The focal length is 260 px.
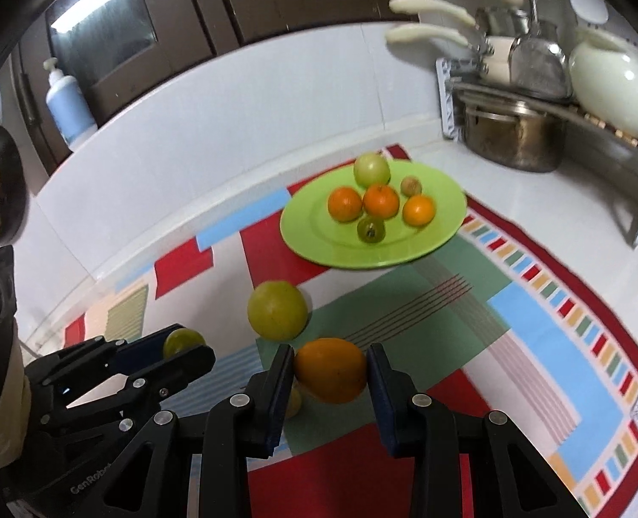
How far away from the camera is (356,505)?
0.10 metres

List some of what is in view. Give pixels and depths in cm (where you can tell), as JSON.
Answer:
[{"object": "small yellow fruit", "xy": [293, 401]}, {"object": "soap bottle", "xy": [68, 106]}, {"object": "orange fruit", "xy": [331, 369], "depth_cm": 10.0}]

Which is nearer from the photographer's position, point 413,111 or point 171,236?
point 171,236

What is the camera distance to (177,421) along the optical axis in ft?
0.21

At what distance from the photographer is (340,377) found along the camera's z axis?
99mm

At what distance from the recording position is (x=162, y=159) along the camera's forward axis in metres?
0.31

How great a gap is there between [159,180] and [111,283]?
206mm

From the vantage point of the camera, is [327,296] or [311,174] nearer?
[327,296]

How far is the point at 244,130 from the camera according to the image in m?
0.34

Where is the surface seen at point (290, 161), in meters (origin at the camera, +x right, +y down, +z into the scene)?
(-0.045, -0.153, 0.388)

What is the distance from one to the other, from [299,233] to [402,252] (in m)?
0.12

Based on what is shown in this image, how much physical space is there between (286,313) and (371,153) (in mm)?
243

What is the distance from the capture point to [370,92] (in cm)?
36.4

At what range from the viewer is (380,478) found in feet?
0.38

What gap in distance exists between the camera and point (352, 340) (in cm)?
19.7

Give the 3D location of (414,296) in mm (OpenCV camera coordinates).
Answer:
(80, 31, 209)

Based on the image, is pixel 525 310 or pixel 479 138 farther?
pixel 479 138

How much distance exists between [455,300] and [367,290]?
0.255ft
